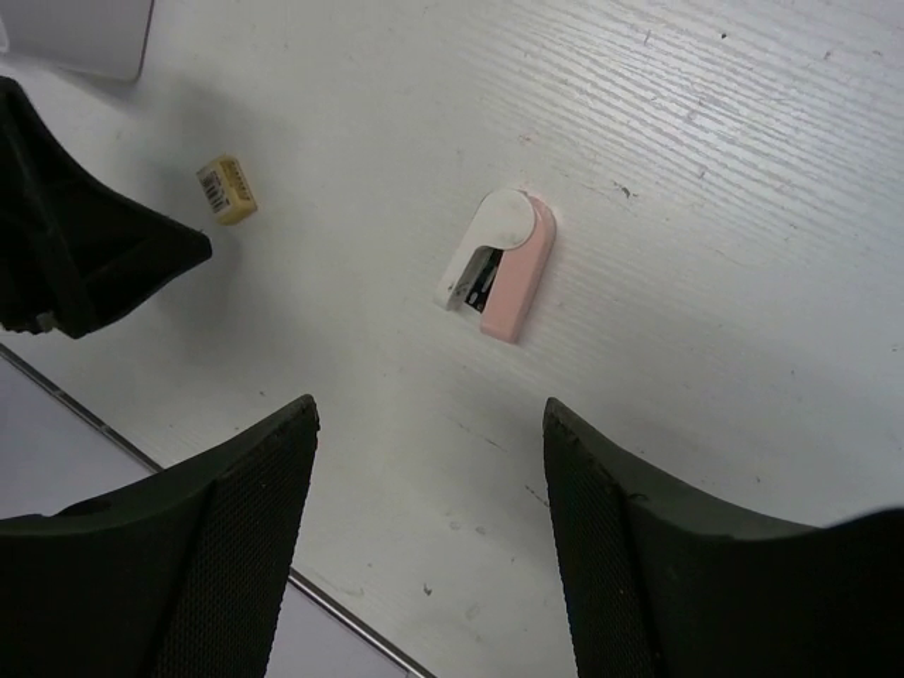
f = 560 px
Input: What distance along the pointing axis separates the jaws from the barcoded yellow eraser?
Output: 182mm
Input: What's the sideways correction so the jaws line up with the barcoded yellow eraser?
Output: Left by 123mm
